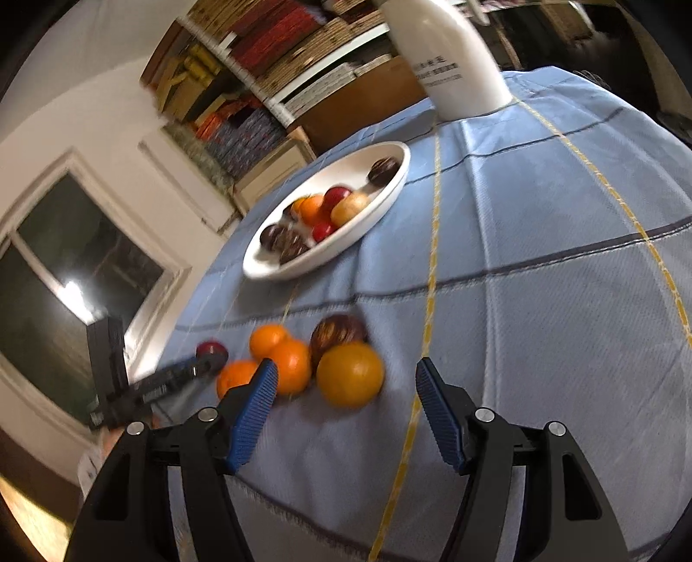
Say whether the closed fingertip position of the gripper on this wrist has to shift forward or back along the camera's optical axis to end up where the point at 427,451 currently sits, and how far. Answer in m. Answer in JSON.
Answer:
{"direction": "back", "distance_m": 0.023}

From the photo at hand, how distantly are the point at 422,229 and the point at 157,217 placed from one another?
1.535m

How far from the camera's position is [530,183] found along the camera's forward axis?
165 millimetres

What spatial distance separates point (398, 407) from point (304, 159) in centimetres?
132.7

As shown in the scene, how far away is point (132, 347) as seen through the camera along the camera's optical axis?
104.9 cm

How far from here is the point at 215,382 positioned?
268 millimetres

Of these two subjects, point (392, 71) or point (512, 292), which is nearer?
point (512, 292)

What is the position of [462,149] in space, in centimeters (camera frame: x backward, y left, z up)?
(-25.5, -13.3, 16.8)

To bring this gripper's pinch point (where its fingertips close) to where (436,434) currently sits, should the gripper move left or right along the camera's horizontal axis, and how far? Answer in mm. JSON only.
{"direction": "right", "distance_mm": 30}

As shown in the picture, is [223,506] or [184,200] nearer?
[223,506]

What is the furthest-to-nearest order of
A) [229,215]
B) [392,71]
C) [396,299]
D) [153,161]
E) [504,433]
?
1. [229,215]
2. [153,161]
3. [392,71]
4. [396,299]
5. [504,433]

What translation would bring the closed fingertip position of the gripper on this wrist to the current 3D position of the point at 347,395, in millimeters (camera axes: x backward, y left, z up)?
(-1, 1, -15)

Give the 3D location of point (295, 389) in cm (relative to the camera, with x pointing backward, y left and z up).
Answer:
(-16.8, 3.5, -6.3)

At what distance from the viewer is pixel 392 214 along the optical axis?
261 mm

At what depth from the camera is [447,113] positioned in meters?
0.330

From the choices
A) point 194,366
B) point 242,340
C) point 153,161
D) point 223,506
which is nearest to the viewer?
point 223,506

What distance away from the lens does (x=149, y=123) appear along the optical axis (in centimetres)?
106.2

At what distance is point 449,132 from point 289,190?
0.437m

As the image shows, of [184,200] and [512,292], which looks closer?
[512,292]

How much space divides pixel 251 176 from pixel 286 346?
1.495 meters

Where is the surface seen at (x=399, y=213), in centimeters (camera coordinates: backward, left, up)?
(-25.4, -5.2, 8.1)

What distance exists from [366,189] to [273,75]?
1155mm

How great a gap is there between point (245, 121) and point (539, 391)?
1.691 meters

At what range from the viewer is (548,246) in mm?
128

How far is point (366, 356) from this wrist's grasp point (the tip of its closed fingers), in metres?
0.016

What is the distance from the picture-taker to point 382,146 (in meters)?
0.325

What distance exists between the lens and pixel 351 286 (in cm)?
22.4
